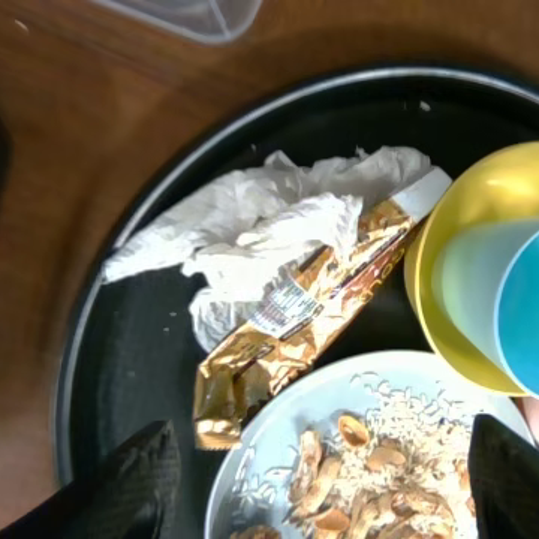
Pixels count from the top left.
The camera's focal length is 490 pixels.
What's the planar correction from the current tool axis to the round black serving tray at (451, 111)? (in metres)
Right: 0.066 metres, then up: 0.035 metres.
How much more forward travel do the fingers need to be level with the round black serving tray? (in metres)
0.200 metres.
